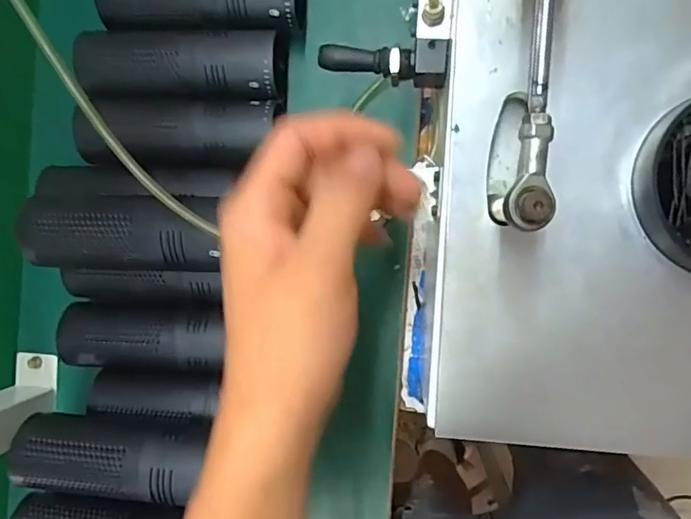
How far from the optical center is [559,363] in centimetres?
28.5

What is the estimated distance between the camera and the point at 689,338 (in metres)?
0.28

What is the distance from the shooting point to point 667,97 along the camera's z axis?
282mm

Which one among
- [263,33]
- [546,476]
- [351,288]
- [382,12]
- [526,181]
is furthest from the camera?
[546,476]

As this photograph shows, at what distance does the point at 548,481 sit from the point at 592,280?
31.5 cm

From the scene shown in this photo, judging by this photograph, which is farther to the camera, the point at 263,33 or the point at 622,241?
the point at 263,33

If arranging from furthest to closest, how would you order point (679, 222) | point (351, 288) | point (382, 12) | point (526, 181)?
point (382, 12) → point (679, 222) → point (526, 181) → point (351, 288)

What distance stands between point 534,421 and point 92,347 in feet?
1.12

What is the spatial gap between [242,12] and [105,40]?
0.12 meters

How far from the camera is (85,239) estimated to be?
1.166 feet

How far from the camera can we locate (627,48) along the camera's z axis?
287 mm

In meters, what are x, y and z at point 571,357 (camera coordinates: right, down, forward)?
(0.125, 0.054, 0.285)

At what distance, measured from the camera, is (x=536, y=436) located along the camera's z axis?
282 mm

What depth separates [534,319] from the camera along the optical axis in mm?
288

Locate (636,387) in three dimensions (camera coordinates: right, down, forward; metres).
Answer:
(0.159, 0.070, 0.281)

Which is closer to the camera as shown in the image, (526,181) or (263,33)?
(526,181)

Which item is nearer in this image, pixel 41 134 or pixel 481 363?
pixel 481 363

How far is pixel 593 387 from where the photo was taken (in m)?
0.28

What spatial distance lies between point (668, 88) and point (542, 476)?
0.40m

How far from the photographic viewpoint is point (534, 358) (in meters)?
0.29

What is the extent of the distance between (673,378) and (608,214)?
9.6 centimetres

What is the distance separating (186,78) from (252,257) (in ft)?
0.91

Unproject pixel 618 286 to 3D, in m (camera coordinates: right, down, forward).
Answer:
(0.150, 0.015, 0.284)
